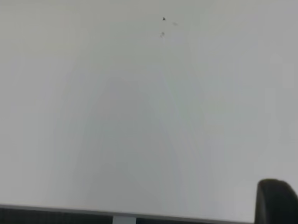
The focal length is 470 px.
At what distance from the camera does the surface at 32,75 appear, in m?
In this image, the depth of the surface at 32,75 is roughly 0.531 m.
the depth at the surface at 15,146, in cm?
The depth of the surface at 15,146 is 49.6 cm.
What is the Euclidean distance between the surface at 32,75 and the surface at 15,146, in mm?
In the real scene, the surface at 32,75 and the surface at 15,146 are separated by 84 mm, point to point.
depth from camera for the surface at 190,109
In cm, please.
The camera is separated from the surface at 190,109 by 50.9 cm.
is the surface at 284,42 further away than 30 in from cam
no
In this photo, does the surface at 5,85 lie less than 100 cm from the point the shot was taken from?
yes
